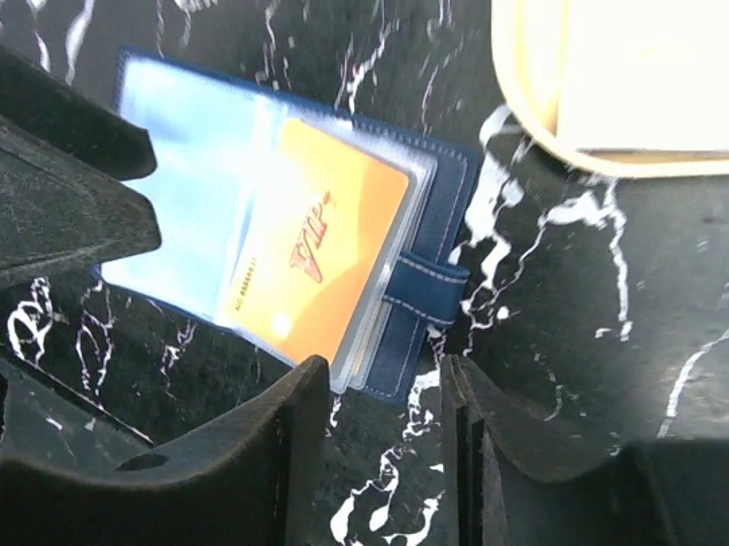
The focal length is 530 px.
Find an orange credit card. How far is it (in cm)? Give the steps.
Pixel: (322, 219)
Edges: (267, 343), (350, 146)
Size in the image = √((350 - 267)² + (343 - 146)²) = 214 px
True size ≈ 8.4 cm
Distance from the camera = focal length × true size / size in the image = 530 × 8.4 / 214 = 20.8 cm
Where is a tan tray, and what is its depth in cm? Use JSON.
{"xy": [528, 18], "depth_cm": 15.3}
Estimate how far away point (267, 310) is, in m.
0.210
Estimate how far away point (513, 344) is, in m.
0.197
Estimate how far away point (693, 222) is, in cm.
16.9
